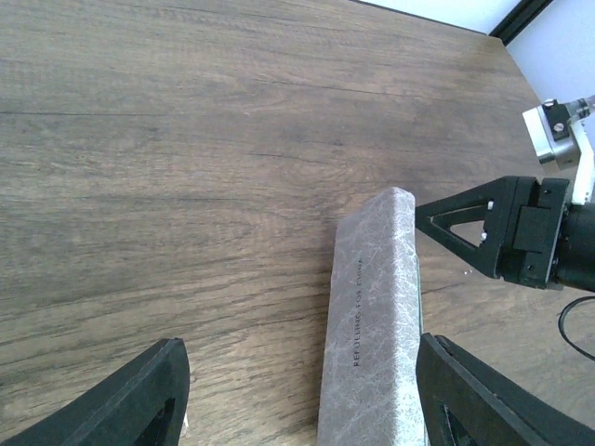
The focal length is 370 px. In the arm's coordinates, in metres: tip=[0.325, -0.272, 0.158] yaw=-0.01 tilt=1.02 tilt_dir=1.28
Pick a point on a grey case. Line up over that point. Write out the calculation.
Grey case: pixel (370, 406)
Where the gripper would land: (201, 400)
Offset right in the picture ≈ 0.073 m
Offset up in the picture ≈ -0.005 m
Picture right, in the arm's axes = (cos(yaw), sin(yaw)) = (cos(-0.01), sin(-0.01)) = (1.000, -0.010)
Picture up, in the arm's axes = (-sin(yaw), cos(yaw)) = (0.010, 1.000)
Move = offset right · picture right + offset up · picture up = 0.073 · (1.000, -0.010) + (-0.005) · (0.010, 1.000) = (0.073, -0.006) m
Target = tip + move = (0.325, -0.272) + (0.073, -0.006) = (0.398, -0.278) m
Distance to move = √(0.073² + (-0.006)²) = 0.073 m
Lined up to begin with (within 0.02 m)? 0.073 ≥ 0.02, so no
